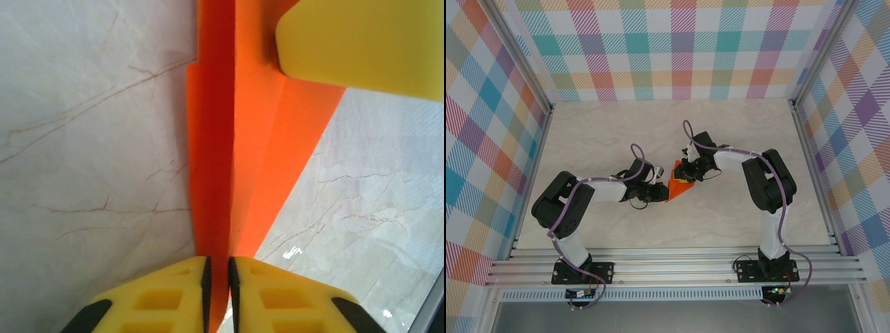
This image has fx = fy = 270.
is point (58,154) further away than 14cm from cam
no
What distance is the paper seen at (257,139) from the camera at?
9.9cm
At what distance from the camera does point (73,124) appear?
6.7cm
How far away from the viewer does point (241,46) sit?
8.5cm
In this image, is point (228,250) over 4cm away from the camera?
yes
